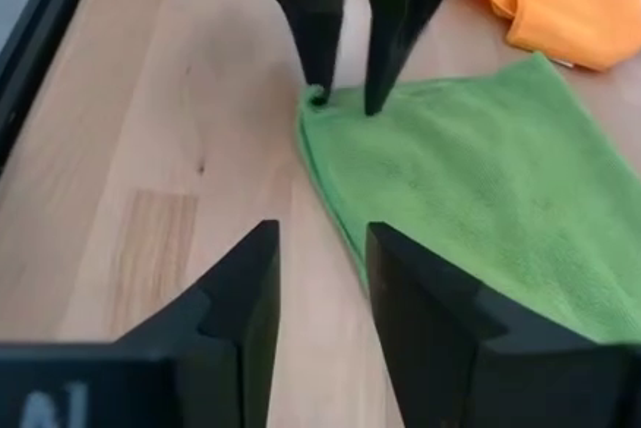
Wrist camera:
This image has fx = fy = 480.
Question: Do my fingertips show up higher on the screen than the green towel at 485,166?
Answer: No.

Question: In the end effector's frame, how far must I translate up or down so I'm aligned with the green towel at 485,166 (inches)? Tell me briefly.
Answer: Go 1.7 in down.

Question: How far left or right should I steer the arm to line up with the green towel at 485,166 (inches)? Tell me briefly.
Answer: Close to 4.0 in right.

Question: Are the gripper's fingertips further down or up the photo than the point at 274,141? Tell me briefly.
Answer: The gripper's fingertips are further down in the photo.

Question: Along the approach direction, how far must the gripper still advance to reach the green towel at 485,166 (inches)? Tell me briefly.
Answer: 6.4 in in the pointing direction.

